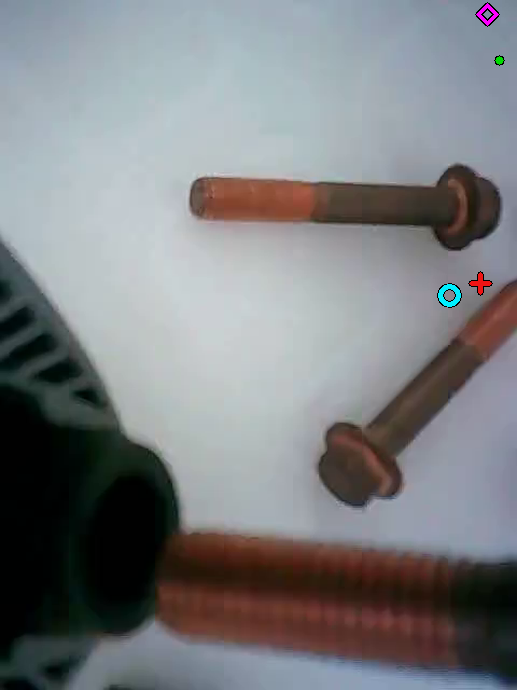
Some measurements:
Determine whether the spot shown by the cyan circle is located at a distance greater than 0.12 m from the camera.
yes

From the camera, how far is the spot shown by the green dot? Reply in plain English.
The distance between the lens and the spot shown by the green dot is 0.203 m.

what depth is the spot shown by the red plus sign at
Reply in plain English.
From where the picture was taken, the spot shown by the red plus sign is about 0.203 m away.

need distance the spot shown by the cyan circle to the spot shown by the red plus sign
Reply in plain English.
The distance of the spot shown by the cyan circle from the spot shown by the red plus sign is about 0.013 m.

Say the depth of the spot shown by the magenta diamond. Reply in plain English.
The spot shown by the magenta diamond appears at a camera distance of 0.204 m.

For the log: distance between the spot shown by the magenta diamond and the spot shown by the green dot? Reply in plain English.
Between the spot shown by the magenta diamond and the spot shown by the green dot, the distance is 0.021 m.

